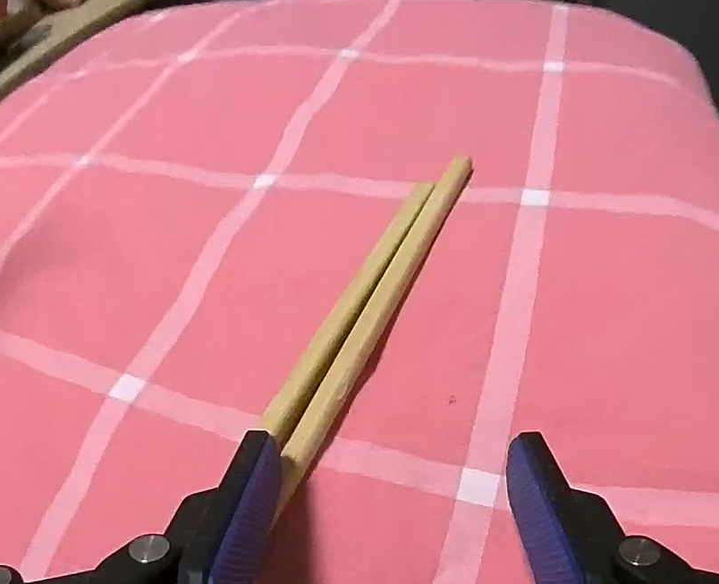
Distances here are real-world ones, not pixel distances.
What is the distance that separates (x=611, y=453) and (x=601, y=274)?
60mm

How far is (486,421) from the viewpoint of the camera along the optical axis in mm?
137

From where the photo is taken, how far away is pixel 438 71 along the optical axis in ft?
0.832

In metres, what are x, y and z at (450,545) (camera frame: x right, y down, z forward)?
(0.020, 0.058, 0.116)

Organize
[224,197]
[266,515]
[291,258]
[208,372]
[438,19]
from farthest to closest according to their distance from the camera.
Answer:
[438,19]
[224,197]
[291,258]
[208,372]
[266,515]

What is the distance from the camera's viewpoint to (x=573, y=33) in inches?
10.74

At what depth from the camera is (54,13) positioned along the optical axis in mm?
627

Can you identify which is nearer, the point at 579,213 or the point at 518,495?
the point at 518,495

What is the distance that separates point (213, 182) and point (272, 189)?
2.9cm

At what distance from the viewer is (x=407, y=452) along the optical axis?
134 mm

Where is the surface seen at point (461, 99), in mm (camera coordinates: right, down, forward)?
(45, -87, 234)

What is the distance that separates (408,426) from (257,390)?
0.145 ft

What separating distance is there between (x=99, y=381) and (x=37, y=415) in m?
0.027

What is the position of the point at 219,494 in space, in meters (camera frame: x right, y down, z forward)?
(-0.026, 0.037, 0.094)

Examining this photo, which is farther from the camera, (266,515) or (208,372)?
(208,372)

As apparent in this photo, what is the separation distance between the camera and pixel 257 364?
15.9cm

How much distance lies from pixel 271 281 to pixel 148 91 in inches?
7.15

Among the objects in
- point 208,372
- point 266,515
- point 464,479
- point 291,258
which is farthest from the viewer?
point 291,258

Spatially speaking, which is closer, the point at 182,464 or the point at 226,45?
the point at 182,464

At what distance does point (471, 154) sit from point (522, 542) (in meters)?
0.146

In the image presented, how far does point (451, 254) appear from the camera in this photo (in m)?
0.175

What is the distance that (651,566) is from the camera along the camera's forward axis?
67 mm

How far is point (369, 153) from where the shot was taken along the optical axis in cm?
21.9
